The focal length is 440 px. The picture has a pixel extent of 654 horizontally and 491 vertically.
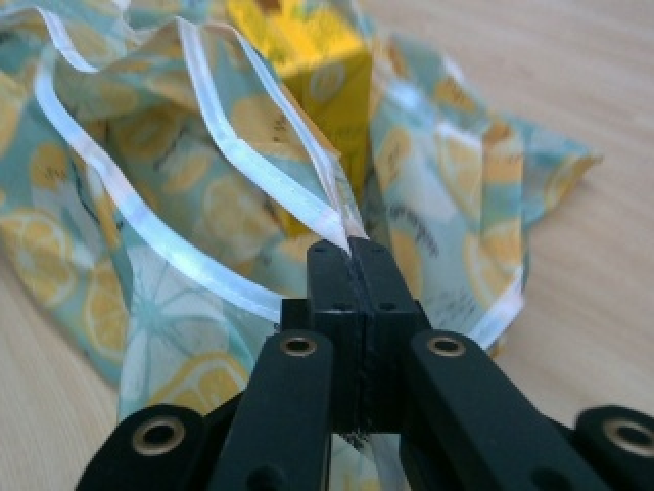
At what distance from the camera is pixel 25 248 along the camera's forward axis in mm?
190

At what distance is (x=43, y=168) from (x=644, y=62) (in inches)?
15.94

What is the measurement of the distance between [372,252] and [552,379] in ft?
0.444

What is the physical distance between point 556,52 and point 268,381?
38.2cm

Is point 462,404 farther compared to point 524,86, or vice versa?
point 524,86

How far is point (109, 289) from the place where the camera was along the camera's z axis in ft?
0.636

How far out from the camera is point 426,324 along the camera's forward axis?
3.28 inches

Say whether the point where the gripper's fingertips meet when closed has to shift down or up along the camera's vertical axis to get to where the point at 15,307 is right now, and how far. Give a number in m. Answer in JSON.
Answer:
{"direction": "down", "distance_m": 0.024}

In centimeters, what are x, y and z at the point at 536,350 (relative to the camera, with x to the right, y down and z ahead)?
(9.4, 4.8, 20.4)

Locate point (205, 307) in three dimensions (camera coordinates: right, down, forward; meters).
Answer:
(-0.039, 0.020, 0.139)

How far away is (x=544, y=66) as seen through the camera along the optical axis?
339 millimetres

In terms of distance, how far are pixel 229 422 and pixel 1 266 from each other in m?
0.238

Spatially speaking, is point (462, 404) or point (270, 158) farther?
point (270, 158)

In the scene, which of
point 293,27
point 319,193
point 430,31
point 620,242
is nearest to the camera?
point 319,193

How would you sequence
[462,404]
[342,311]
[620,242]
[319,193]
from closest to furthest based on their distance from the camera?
[462,404]
[342,311]
[319,193]
[620,242]

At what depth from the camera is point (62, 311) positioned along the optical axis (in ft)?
0.646

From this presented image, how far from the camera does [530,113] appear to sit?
306 millimetres

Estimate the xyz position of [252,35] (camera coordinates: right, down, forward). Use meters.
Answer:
(-0.028, -0.080, 0.167)

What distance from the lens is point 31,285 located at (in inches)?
7.71

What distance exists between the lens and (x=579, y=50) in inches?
13.88

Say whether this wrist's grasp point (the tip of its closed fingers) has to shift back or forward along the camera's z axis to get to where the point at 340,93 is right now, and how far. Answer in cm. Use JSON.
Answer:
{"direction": "forward", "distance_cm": 5.8}

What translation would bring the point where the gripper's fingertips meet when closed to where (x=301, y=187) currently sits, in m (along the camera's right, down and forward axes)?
(-0.011, -0.025, 0.013)

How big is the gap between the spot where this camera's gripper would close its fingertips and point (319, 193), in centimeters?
3.0

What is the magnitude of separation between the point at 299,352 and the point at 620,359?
0.626 ft

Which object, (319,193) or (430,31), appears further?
(430,31)

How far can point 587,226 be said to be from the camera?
0.247m

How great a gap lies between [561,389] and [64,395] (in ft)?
0.715
